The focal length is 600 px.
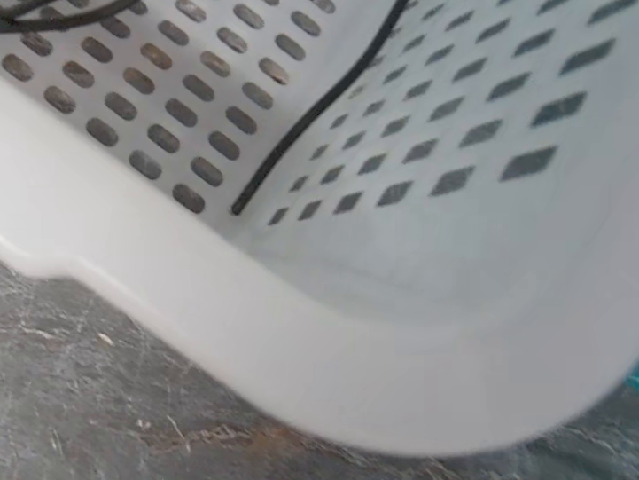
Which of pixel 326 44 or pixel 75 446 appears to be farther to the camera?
pixel 326 44

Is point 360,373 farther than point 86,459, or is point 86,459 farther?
point 86,459

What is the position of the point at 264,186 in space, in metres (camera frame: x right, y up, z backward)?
(-0.017, 0.015, -0.185)

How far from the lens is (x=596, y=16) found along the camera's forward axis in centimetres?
12.1

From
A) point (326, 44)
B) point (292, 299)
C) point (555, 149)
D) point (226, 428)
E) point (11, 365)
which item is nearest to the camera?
point (292, 299)

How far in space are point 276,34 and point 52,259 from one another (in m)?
0.151

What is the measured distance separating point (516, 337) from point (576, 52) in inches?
2.08

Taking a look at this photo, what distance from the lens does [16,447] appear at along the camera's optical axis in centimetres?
14.6

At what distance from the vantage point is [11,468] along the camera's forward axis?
14.4 centimetres

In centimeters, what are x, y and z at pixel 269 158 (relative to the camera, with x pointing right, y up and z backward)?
(-1.6, 2.3, -18.8)

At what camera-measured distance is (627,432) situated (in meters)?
0.220

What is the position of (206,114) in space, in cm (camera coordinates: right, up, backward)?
(-3.4, 3.6, -18.4)

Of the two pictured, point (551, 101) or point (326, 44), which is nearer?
point (551, 101)

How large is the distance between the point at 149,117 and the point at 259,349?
12.3 cm

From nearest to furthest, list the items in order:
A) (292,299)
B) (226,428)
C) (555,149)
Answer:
(292,299)
(555,149)
(226,428)

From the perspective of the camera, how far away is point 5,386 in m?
0.148

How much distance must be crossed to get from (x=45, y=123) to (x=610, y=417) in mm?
200

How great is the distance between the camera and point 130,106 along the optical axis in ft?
0.573

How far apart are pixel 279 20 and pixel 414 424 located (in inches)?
6.00

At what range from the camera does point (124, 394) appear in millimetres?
161

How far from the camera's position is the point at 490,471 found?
201mm

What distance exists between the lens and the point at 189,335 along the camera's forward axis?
6.9cm

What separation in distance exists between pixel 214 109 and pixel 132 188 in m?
0.121
